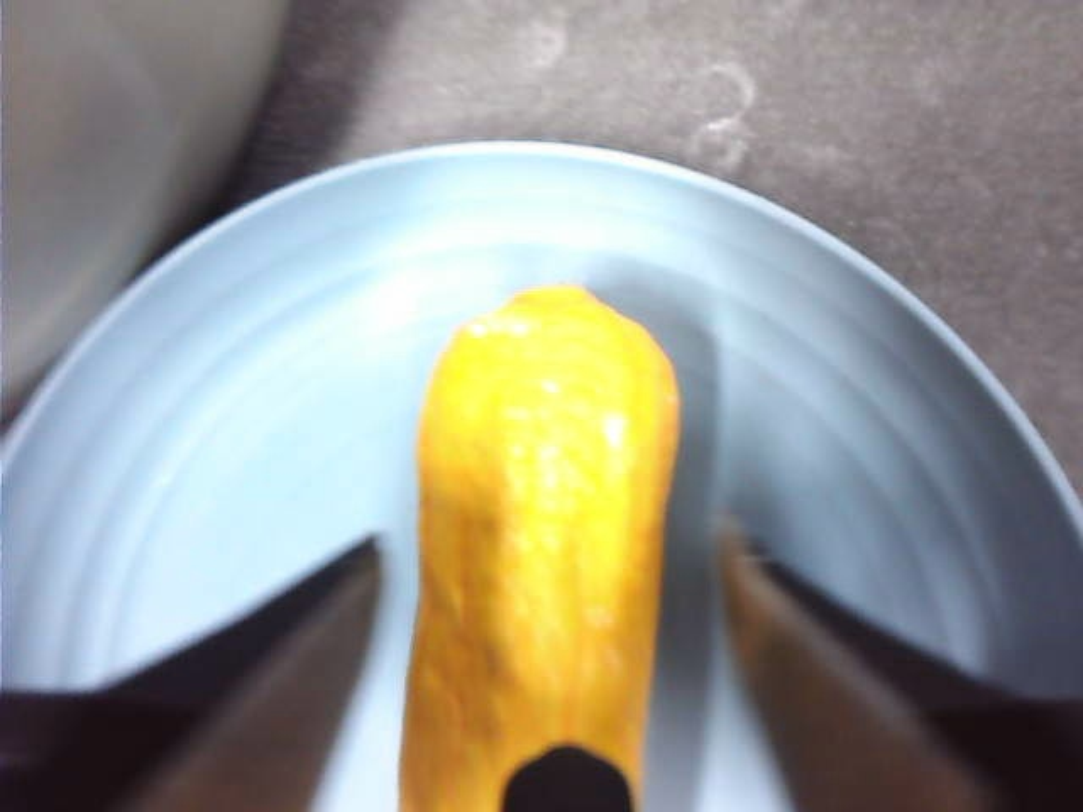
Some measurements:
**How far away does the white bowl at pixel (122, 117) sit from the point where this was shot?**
0.129 m.

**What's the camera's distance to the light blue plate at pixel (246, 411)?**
0.160 m.

